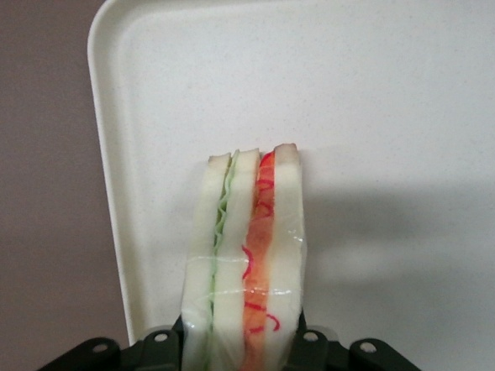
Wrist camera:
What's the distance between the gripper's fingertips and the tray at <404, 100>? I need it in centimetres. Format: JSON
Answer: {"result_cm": 13.7}
